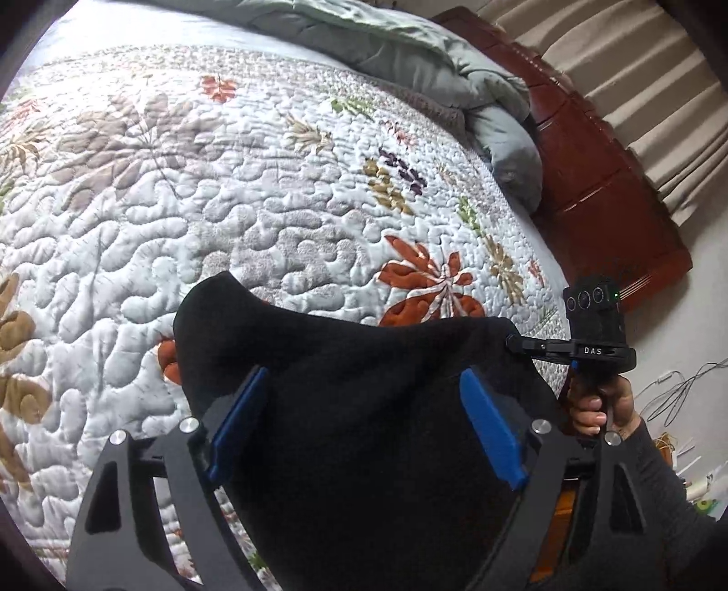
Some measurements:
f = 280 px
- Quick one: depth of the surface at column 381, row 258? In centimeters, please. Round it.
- approximately 24 centimeters
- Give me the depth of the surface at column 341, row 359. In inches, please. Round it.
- approximately 6 inches
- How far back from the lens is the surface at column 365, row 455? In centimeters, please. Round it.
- approximately 14 centimeters
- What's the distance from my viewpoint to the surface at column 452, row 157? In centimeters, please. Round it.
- approximately 56 centimeters
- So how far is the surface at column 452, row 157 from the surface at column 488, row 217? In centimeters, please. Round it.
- approximately 18 centimeters
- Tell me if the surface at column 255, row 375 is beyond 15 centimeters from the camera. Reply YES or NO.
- NO
